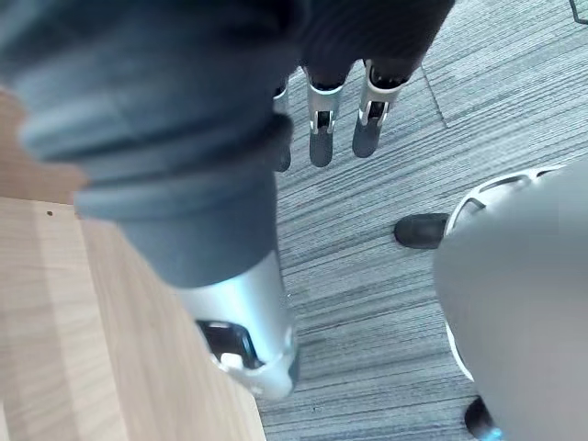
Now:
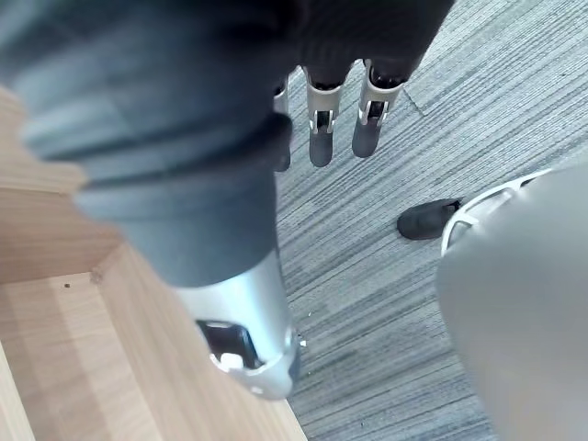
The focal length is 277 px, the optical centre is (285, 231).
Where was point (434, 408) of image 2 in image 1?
[386, 408]
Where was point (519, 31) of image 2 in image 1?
[559, 67]
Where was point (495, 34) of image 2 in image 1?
[535, 64]
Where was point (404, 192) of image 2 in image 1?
[409, 198]
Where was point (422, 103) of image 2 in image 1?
[448, 114]
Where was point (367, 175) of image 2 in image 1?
[378, 174]
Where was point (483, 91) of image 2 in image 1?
[509, 117]
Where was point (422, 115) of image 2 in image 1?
[445, 126]
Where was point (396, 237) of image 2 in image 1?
[390, 240]
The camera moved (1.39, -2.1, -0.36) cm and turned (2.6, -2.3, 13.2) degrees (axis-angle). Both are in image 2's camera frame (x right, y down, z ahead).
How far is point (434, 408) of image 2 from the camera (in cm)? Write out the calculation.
In image 1: (386, 408)
Lens distortion: small
Without the rotation = (386, 408) rotated by (-2.6, 2.3, -13.2) degrees = (443, 399)
Shift in x = 443 − 434 = 9 px, too small to triangulate
Depth by eye ≈ 54.4 cm
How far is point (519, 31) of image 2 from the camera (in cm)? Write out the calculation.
In image 1: (559, 67)
Lens distortion: too large to triangulate
Depth by eye ≈ 47.7 cm
